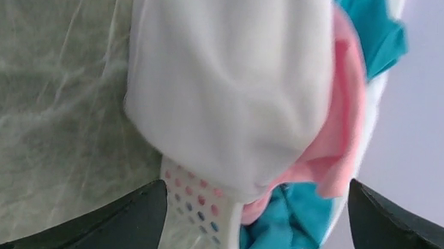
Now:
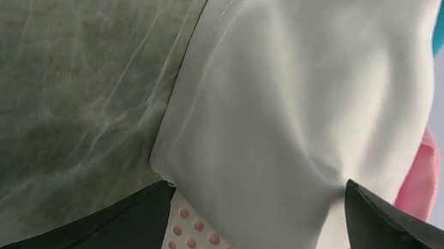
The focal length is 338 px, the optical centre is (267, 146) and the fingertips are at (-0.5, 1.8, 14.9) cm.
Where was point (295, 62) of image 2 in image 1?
out of view
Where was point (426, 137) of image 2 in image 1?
[338, 29]
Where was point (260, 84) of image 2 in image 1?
[178, 22]
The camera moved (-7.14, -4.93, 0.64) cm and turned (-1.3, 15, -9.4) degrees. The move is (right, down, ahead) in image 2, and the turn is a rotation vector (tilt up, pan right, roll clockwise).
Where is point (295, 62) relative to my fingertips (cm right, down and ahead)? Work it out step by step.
Match in image 1: out of view, so can't triangulate
Depth ~ 14.5 cm
Right of the camera = (x - centre x) * depth / focal length = (295 - 267) * 14.5 / 338 = 1.2 cm
Down from the camera = (y - centre y) * depth / focal length = (62 - 146) * 14.5 / 338 = -3.6 cm
From the fingertips = (right, down, depth) - fingertips = (1.2, -3.6, 14.5) - (-0.5, 1.8, 14.9) = (1.7, -5.4, -0.4) cm
Between the fingers? no
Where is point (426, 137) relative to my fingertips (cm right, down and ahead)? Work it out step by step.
Match in image 1: (338, 29)
Lens distortion: small
With the camera's turn undone = (338, 29) rotated by (1.3, -15, 9.4) degrees = (267, 29)
Shift in x = 267 - 426 = -159 px
Pixels from centre = 267 - 267 = 0 px
Depth = (focal length * move right - pixels from centre * move ahead) / shift = (338 * (-7.14) - 0 * 0.64) / (-159) = (-2413.32 - 0) / (-159) = -2413.32 / (-159) = 15.2 cm
Right of the camera = (x - centre x) * depth / focal length = (426 - 267) * 15.2 / 338 = 7.2 cm
Down from the camera = (y - centre y) * depth / focal length = (137 - 146) * 15.2 / 338 = -0.4 cm
From the fingertips = (right, down, depth) - fingertips = (7.2, -0.4, 15.2) - (-0.5, 1.8, 14.9) = (7.7, -2.2, 0.3) cm
Between the fingers? no
